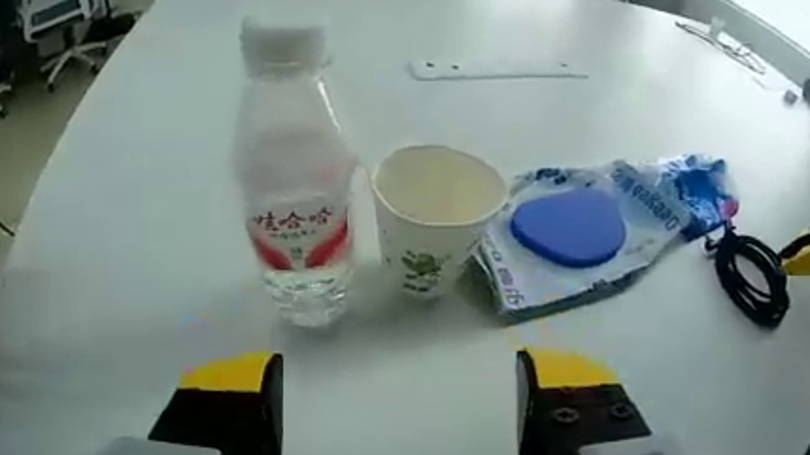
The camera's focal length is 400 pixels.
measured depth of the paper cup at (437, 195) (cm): 24.2
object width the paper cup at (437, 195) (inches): 2.5
